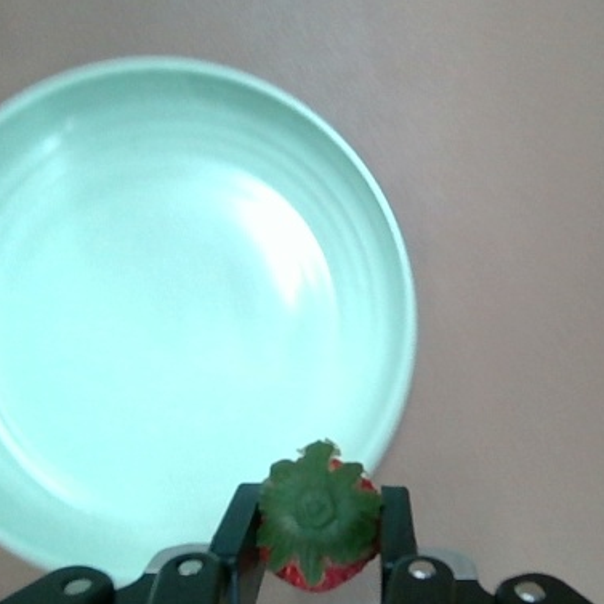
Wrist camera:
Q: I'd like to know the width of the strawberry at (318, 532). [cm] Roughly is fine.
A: 3 cm
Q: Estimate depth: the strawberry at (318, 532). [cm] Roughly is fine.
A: 14 cm
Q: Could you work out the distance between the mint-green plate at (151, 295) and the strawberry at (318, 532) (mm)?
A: 151 mm
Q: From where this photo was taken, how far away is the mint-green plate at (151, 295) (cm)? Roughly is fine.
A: 25 cm
